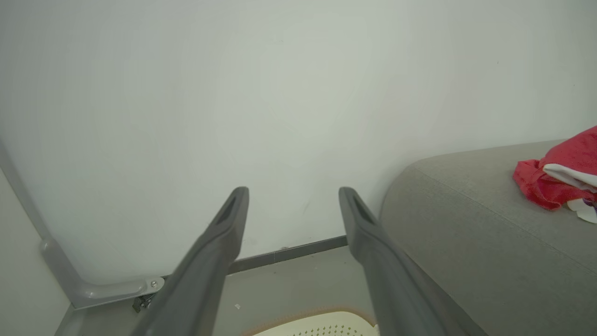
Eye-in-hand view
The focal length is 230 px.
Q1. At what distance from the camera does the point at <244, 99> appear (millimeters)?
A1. 460 millimeters

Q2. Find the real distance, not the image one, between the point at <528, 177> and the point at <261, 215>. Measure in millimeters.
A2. 571 millimeters

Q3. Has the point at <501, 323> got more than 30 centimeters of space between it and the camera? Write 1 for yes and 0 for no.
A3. 1

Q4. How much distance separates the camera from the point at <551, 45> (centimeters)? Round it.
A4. 67 centimeters

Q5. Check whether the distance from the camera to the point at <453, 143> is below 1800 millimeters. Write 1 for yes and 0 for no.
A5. 1

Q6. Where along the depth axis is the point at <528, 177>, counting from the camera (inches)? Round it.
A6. 16 inches

